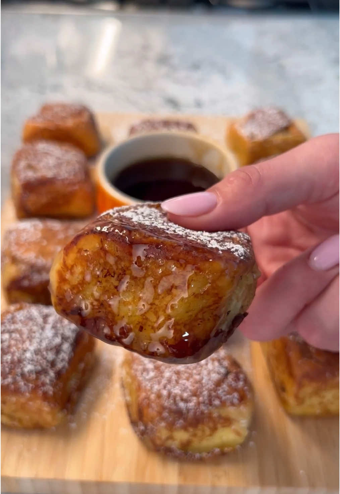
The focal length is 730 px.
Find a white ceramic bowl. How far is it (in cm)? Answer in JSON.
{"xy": [156, 150], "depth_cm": 43.0}
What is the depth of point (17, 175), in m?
0.416
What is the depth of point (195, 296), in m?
0.254
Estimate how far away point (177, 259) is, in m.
0.254
